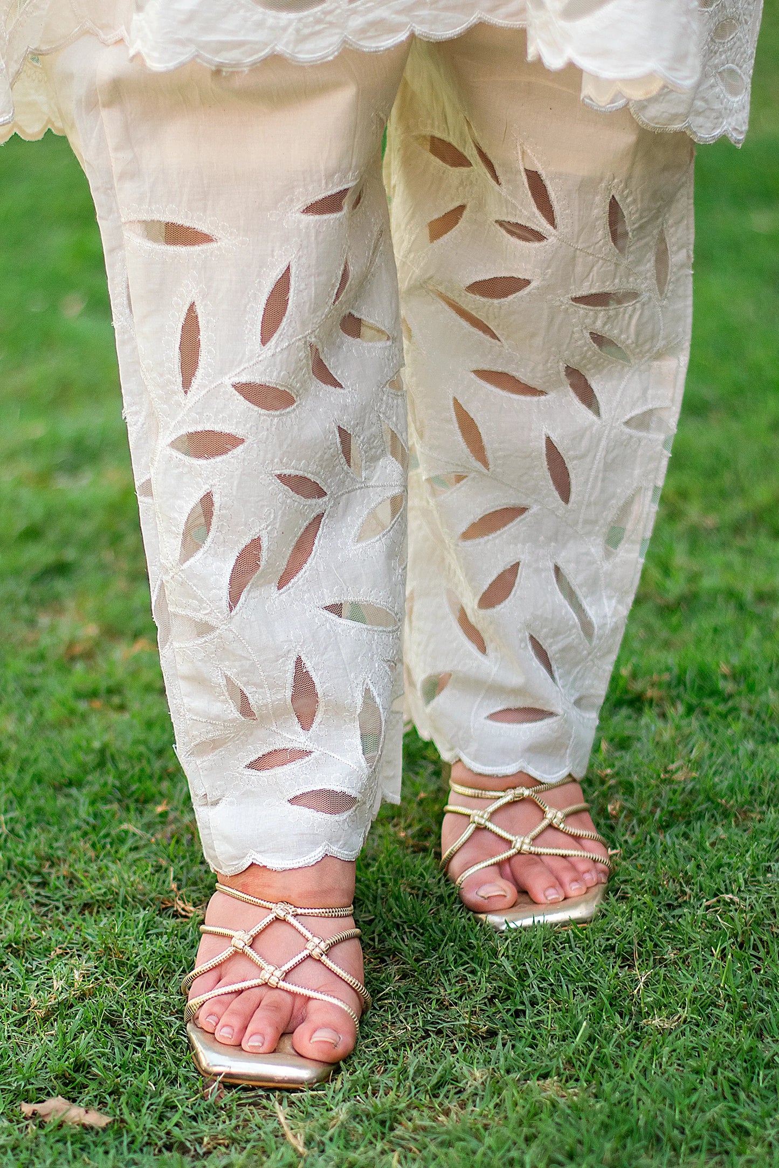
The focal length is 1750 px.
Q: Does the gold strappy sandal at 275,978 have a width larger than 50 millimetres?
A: Yes.
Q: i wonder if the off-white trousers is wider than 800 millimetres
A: No.
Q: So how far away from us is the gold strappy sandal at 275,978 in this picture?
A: Estimated at 1099 millimetres.
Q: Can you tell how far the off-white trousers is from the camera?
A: It's roughly 1071 millimetres from the lens.
